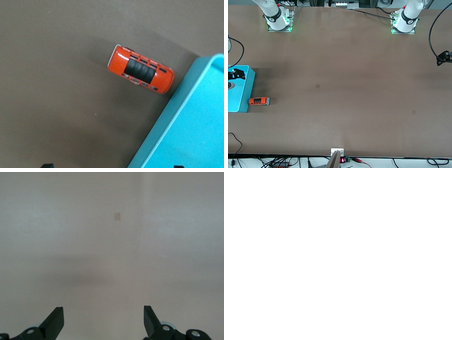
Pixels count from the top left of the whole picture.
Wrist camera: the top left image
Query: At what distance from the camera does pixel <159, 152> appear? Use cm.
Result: 42.0 cm
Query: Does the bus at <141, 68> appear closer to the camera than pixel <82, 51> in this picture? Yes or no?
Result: yes
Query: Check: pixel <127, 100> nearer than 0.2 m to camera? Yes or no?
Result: no
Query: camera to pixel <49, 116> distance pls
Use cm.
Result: 43.1 cm
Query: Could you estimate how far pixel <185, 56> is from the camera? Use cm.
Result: 37.9 cm
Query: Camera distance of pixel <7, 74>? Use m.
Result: 0.423 m
